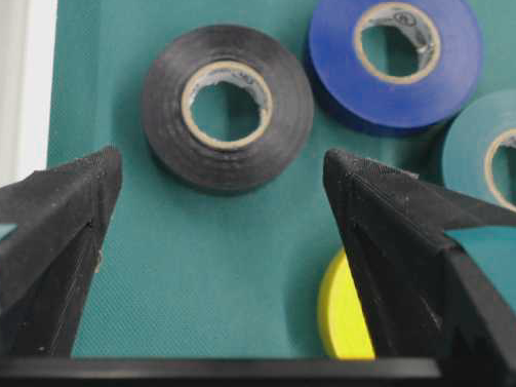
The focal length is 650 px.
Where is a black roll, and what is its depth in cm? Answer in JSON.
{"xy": [210, 54], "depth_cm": 27.0}
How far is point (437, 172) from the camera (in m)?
0.27
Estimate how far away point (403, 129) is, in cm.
27.1
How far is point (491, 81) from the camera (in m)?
0.29
